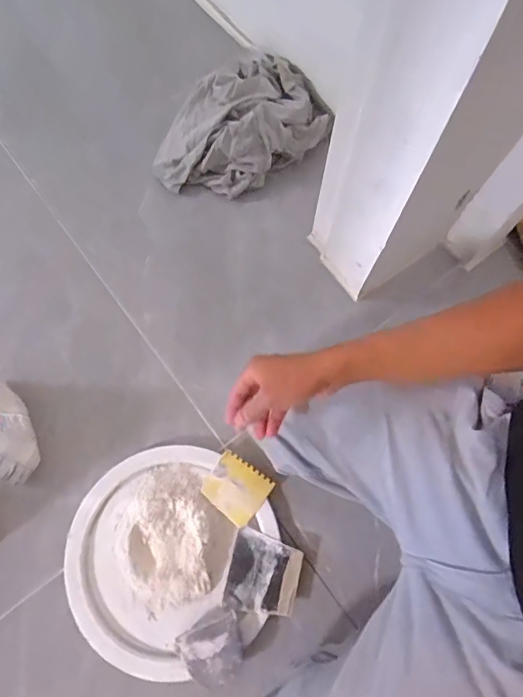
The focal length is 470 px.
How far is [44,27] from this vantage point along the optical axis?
1.26 meters

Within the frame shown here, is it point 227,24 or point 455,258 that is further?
point 227,24

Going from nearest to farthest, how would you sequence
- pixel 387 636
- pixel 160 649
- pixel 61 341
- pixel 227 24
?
pixel 387 636, pixel 160 649, pixel 61 341, pixel 227 24

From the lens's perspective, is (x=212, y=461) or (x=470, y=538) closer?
(x=470, y=538)

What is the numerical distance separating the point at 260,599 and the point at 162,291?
0.51 m

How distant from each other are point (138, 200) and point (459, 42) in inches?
23.44

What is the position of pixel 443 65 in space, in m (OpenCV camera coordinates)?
(0.166, -0.260, 0.437)

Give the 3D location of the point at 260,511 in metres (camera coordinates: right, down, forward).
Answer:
(-0.001, 0.239, 0.695)

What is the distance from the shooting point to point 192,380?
0.78 metres

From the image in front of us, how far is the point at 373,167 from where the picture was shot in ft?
1.96

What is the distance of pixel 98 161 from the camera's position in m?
0.86

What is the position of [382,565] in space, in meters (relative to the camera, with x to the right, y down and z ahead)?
(0.179, 0.322, 0.707)

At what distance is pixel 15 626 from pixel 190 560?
0.985 feet

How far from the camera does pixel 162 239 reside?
0.85 m

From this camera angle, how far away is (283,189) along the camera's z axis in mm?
867

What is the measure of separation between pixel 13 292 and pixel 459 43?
818mm

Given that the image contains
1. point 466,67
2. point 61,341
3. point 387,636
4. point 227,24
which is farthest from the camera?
point 227,24

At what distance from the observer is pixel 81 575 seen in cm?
66.0

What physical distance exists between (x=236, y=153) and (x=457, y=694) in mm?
799

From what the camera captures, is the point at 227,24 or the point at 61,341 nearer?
the point at 61,341

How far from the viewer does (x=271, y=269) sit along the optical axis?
34.25 inches

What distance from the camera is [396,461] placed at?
50.4 centimetres

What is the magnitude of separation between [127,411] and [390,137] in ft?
1.88
